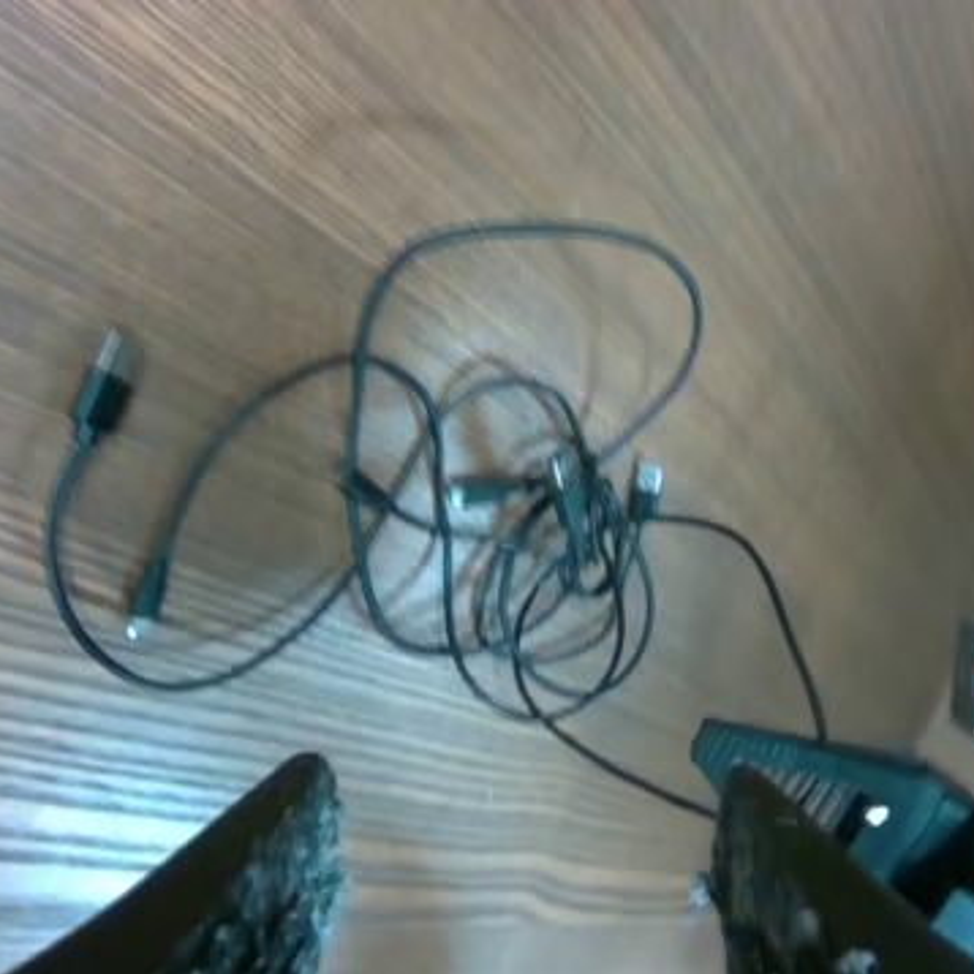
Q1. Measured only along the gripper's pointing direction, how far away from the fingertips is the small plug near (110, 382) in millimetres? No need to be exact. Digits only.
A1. 185

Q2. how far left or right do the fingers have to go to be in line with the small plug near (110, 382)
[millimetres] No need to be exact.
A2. left by 131

